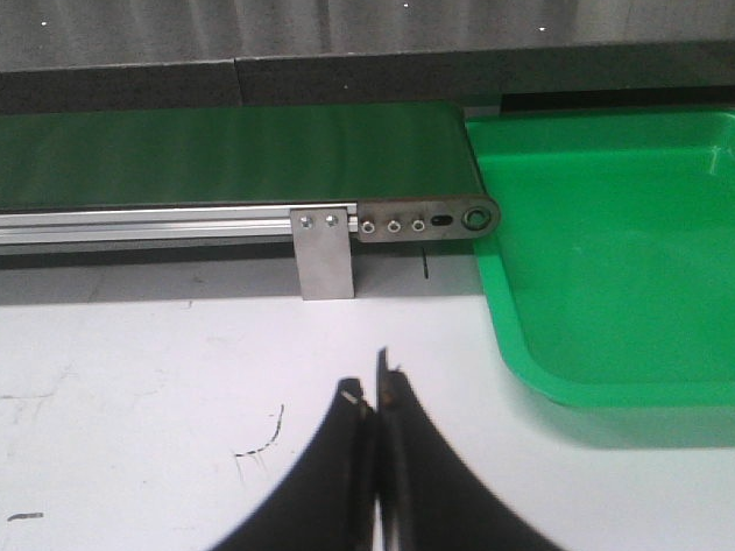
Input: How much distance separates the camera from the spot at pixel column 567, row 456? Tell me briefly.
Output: 271mm or so.
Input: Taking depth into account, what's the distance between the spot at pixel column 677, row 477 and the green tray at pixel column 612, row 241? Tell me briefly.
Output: roughly 186mm
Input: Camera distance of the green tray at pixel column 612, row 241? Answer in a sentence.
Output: Its depth is about 404mm.
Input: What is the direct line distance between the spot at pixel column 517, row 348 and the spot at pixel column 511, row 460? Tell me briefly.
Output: Straight line: 53mm.
